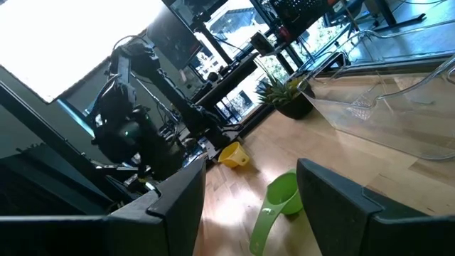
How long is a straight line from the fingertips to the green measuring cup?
29.3 centimetres
